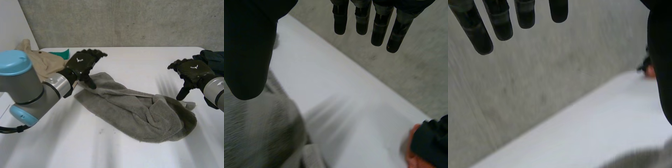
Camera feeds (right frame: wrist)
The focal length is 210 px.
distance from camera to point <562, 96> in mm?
roughly 769 mm

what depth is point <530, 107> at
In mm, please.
roughly 688 mm

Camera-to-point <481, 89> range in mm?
roughly 603 mm

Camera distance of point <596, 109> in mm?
roughly 607 mm

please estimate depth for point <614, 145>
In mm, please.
roughly 369 mm

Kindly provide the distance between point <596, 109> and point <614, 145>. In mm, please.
roughly 242 mm

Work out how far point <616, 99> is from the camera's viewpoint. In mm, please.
roughly 630 mm

